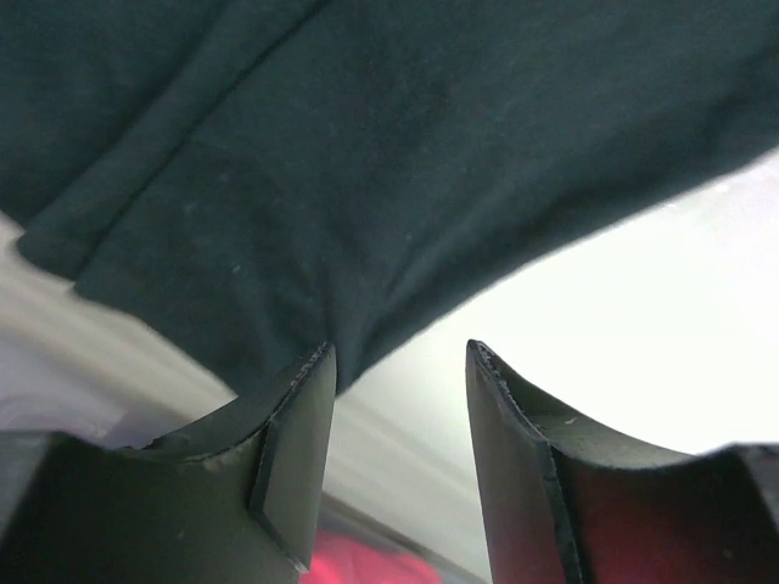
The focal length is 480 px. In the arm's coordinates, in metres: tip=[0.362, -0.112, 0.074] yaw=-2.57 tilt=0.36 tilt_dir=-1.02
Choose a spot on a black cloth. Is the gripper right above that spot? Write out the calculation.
Black cloth: pixel (365, 157)
Where the gripper would land: (399, 277)
Offset right in the picture ≈ -0.011 m
Offset up in the picture ≈ 0.049 m
Picture right, in the arm's axes = (cos(yaw), sin(yaw)) = (cos(-2.57), sin(-2.57)) = (-0.841, -0.541)
Picture up, in the arm's axes = (-sin(yaw), cos(yaw)) = (0.541, -0.841)
Move = offset right × picture right + offset up × picture up = -0.011 × (-0.841, -0.541) + 0.049 × (0.541, -0.841) = (0.036, -0.035) m
New position = tip + move = (0.362, -0.112) + (0.036, -0.035) = (0.398, -0.147) m
Length of the move = √(0.036² + (-0.035)²) = 0.050 m
Lined up (within 0.02 m)? 0.050 ≥ 0.02, so no
